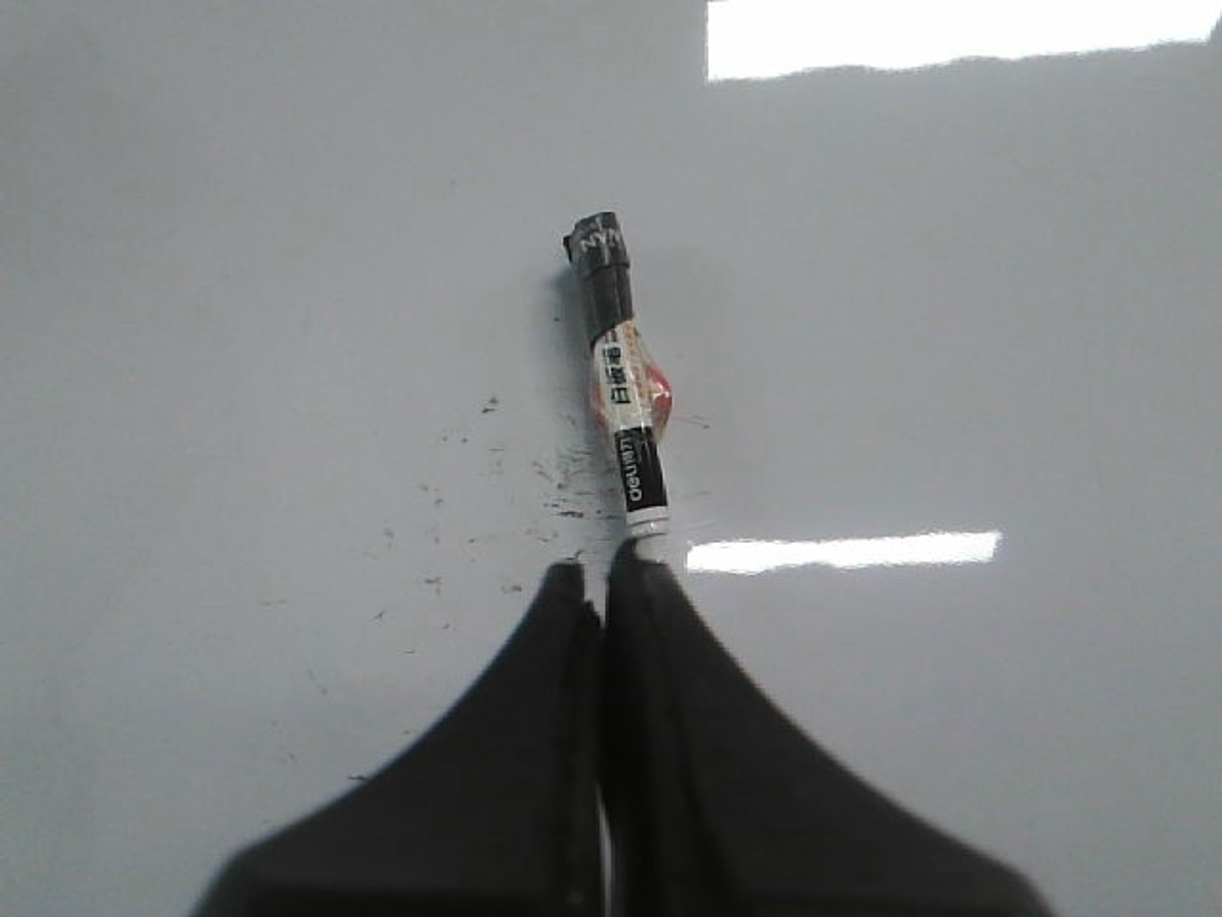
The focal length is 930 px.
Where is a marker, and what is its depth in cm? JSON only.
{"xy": [631, 390], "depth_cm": 32.0}
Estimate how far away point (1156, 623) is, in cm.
32.9
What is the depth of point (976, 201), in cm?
36.3
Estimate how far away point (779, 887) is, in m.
0.06
